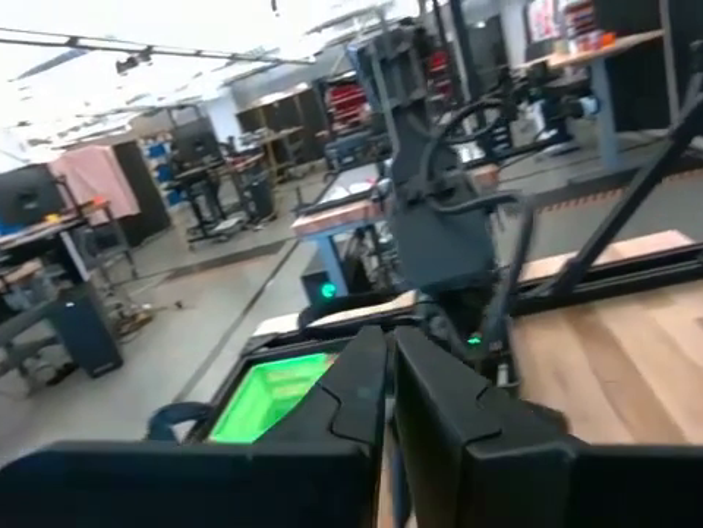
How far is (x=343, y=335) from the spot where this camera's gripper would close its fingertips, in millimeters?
700

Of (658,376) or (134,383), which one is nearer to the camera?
(658,376)

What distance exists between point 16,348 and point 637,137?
533.0 cm

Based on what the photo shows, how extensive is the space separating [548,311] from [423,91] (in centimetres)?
39.8

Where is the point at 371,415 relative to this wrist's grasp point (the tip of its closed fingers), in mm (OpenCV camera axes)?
(-7, 1, -45)

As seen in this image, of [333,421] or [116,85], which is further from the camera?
[116,85]

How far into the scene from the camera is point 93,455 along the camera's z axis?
34 mm

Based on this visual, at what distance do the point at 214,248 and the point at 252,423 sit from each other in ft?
17.39

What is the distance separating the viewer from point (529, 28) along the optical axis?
445.9 cm

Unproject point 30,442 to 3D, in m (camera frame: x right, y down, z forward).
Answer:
(-1.877, 1.039, 2.723)

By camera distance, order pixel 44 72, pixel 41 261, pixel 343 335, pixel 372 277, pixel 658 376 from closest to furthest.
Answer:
pixel 658 376, pixel 343 335, pixel 372 277, pixel 41 261, pixel 44 72

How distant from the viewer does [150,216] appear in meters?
5.59

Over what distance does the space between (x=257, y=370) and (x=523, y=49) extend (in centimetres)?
485.4

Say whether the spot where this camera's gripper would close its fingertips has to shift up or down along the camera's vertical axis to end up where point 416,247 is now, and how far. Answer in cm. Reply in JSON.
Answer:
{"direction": "up", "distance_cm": 3.1}

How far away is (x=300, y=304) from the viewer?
3370 millimetres

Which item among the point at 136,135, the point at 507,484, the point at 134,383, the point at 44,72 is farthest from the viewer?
the point at 136,135

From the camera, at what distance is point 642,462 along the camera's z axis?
35 mm

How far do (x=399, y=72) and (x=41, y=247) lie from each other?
4293mm

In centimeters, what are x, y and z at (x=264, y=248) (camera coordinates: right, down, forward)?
(-93.8, -16.7, 511.6)

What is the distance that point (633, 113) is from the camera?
3.80 meters

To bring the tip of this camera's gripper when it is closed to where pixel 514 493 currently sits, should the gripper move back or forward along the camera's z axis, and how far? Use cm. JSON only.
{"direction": "back", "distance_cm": 6.2}

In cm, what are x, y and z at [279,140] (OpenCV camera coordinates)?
(-84.1, -143.7, 551.2)

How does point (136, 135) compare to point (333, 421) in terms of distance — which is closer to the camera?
point (333, 421)

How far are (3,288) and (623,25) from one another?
4.84 meters

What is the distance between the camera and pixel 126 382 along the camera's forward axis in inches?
121.60

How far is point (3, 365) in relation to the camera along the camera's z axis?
3.39m

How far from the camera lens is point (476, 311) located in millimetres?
341
